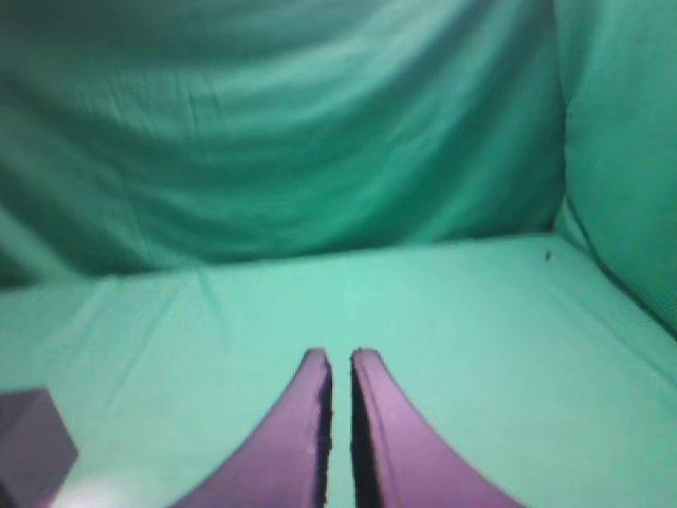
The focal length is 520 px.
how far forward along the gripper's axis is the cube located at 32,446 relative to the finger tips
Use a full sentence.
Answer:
The along-axis distance from the fingertips to the cube located at 32,446 works out to 201 mm.
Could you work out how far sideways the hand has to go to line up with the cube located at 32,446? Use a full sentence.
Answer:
To be in line with the cube located at 32,446, the fingertips should slide 227 mm to the left.
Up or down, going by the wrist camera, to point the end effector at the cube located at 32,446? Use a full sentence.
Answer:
To face the cube located at 32,446 head-on, the arm should shift in its camera frame down.
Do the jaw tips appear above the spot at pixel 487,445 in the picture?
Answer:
Yes.
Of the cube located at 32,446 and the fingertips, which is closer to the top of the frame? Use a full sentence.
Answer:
The fingertips are nearer the top of the frame than the cube located at 32,446.
